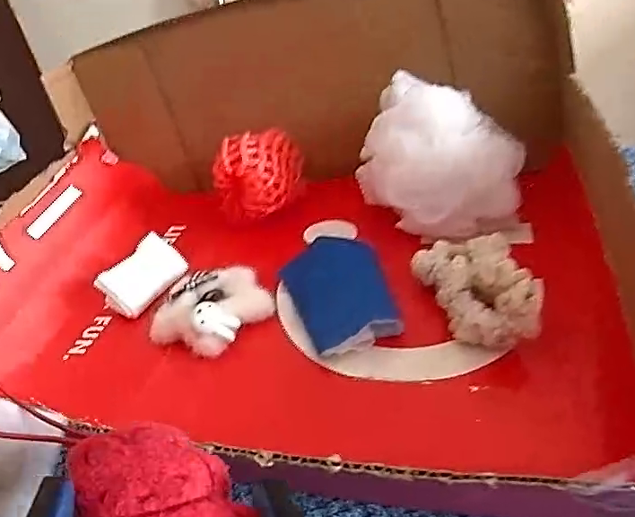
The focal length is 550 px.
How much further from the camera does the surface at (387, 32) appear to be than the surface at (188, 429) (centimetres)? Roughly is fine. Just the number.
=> 11
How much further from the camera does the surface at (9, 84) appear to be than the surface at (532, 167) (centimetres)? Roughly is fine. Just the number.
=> 102
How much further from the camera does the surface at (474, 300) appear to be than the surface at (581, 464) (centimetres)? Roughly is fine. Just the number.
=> 6
